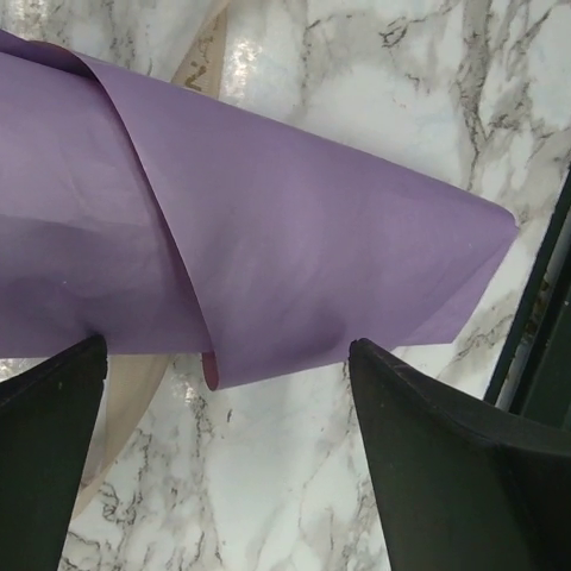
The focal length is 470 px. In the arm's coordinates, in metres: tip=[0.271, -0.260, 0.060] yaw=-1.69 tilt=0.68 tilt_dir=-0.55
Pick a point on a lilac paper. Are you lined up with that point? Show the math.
Lilac paper: pixel (56, 196)
Where the gripper would land if lowered vertically: (225, 349)
Error right in the image ~ -0.044 m
Error up in the image ~ 0.050 m
Image right, in the arm's axes = (cos(yaw), sin(yaw)) = (cos(-1.69), sin(-1.69)) = (-0.119, -0.993)
Image up, in the arm's axes = (-sin(yaw), cos(yaw)) = (0.993, -0.119)
Move = error right * image right + error up * image up = -0.044 * (-0.119, -0.993) + 0.050 * (0.993, -0.119) = (0.055, 0.038) m
Target = tip + move = (0.271, -0.260) + (0.055, 0.038) = (0.326, -0.222) m
Length of the move = sqrt(0.055**2 + 0.038**2) = 0.067 m
Lined up (within 0.02 m)? 0.067 >= 0.02, so no
